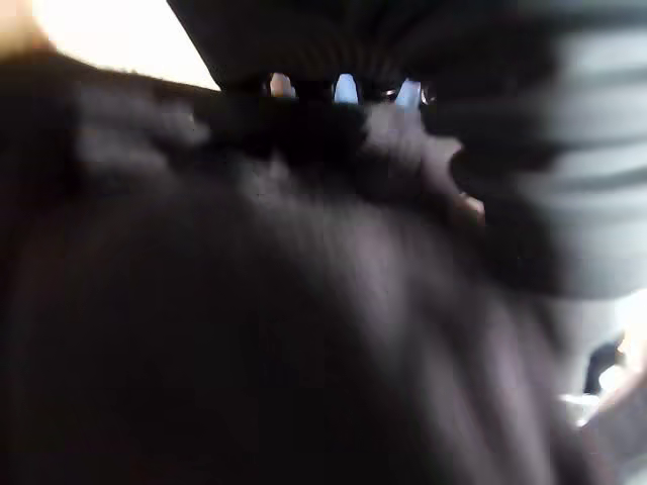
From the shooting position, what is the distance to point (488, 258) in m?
0.10

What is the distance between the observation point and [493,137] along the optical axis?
78 millimetres

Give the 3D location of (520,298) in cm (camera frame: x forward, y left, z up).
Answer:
(10.1, -6.0, -1.2)

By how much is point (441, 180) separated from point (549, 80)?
0.06 meters

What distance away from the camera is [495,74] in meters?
0.07

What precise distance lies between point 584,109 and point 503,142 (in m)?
0.02

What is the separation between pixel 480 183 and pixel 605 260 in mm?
37

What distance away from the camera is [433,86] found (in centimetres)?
7.6

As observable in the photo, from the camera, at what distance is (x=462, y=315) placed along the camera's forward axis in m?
0.10

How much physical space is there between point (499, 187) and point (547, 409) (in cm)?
6.8

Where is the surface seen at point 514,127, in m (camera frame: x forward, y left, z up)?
(0.073, -0.042, 0.030)

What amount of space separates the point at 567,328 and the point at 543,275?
19mm

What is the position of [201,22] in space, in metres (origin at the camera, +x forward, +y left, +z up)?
(0.081, 0.033, 0.061)

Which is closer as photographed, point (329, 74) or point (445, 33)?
point (445, 33)

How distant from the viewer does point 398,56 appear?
74 millimetres

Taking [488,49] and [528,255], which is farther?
[528,255]

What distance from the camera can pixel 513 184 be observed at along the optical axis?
0.08 metres

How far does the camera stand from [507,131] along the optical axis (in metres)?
0.07

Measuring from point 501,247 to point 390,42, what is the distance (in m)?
0.07

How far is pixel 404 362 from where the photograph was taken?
9.0cm
